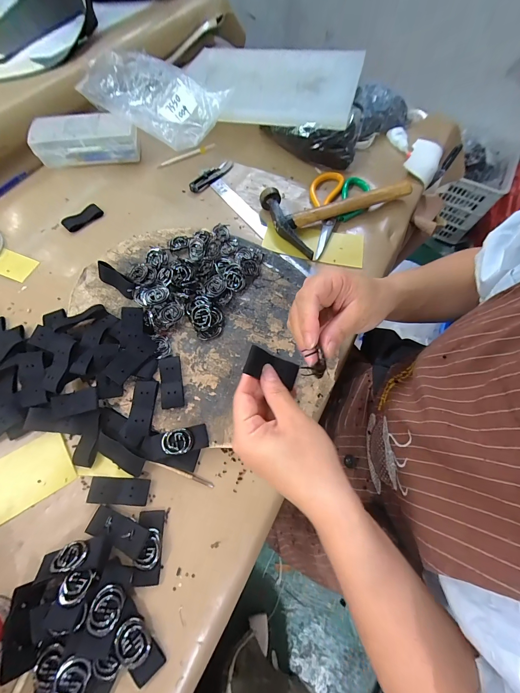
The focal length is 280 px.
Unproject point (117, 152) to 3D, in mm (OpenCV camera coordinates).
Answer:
(-255, -347, 492)

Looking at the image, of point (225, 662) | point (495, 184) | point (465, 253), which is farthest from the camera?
point (495, 184)

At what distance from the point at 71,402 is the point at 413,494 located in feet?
1.164

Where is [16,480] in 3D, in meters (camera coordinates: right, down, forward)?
(-0.264, 0.145, 0.299)

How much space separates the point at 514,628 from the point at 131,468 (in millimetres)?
319

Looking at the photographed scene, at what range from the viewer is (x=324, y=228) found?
44.2 centimetres

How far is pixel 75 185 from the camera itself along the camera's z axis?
18.68 inches

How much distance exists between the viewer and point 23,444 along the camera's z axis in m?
0.311

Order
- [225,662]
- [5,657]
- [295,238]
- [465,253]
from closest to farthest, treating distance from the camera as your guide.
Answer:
[5,657]
[465,253]
[295,238]
[225,662]

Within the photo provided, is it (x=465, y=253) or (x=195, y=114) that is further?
(x=195, y=114)

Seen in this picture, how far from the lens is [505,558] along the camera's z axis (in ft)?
0.533

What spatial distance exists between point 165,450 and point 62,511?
0.123 metres

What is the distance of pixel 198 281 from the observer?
1.233ft

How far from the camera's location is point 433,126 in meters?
0.564

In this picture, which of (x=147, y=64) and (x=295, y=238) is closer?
(x=295, y=238)

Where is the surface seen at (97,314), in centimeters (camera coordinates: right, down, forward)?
(-20.5, -4.0, 34.7)

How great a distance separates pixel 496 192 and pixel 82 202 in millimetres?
1579

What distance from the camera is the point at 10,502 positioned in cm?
29.1

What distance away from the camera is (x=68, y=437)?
12.44 inches

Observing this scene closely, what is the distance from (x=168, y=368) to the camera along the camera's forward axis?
0.326 metres

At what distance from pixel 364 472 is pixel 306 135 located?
54.3 cm

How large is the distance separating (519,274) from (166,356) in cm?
36.3
